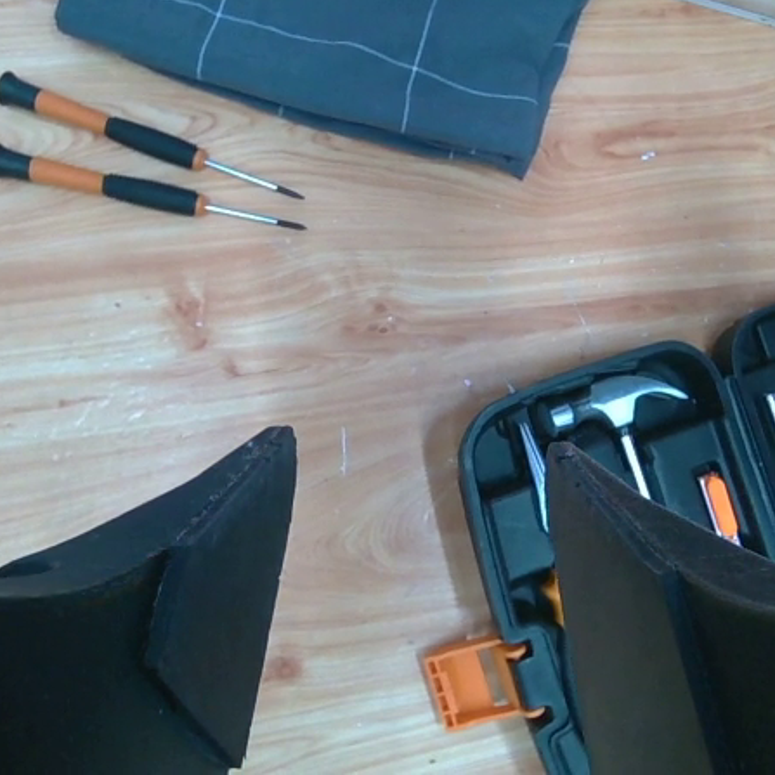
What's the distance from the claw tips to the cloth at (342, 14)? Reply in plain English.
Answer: Measured at the fingertips, my distance to the cloth at (342, 14) is 26.3 centimeters.
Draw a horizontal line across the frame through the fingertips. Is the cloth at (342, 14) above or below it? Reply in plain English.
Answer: The cloth at (342, 14) appears above the fingertips in the frame.
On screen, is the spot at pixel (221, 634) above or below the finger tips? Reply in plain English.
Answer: In the camera image, the spot at pixel (221, 634) is below the finger tips.
